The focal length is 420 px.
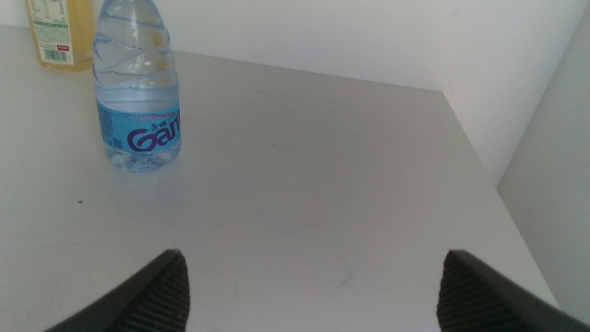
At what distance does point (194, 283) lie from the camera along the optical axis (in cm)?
27.6

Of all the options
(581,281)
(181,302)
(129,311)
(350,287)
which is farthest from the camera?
(581,281)

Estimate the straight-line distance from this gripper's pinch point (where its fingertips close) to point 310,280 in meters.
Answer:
0.179

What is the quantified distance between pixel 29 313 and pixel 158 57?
0.195 metres

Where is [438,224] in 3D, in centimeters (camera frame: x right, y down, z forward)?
(13.1, 4.9, 36.6)

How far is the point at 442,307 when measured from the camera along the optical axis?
11.7 cm

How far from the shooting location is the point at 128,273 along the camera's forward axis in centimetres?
27.6

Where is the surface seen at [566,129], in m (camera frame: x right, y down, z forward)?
(0.377, -0.052, 0.568)

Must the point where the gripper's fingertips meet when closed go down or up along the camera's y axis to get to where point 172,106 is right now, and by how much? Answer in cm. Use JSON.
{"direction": "up", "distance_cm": 8.4}

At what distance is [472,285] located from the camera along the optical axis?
99 mm

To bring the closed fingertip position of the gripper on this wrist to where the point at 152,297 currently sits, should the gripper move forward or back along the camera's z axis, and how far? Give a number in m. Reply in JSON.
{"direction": "back", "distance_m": 0.027}

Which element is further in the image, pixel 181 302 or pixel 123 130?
pixel 123 130

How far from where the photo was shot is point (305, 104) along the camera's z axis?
548 millimetres

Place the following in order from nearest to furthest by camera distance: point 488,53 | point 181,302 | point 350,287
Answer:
point 181,302
point 350,287
point 488,53

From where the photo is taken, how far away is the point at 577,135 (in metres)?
0.542

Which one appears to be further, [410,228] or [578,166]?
[578,166]

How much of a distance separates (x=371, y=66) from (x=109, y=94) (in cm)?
40.4

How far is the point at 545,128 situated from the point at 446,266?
0.611 meters

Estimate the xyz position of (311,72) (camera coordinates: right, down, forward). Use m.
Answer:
(0.034, -0.146, 0.635)

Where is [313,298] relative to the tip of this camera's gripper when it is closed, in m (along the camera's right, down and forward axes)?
(0.009, 0.055, 0.159)

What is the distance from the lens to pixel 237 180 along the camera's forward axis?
0.382 metres

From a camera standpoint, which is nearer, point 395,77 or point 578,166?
point 578,166

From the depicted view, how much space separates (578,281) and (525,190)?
180mm

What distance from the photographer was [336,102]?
564mm

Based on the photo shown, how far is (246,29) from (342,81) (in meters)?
0.163

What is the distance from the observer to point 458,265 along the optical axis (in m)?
0.106

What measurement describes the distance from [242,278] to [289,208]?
89 mm
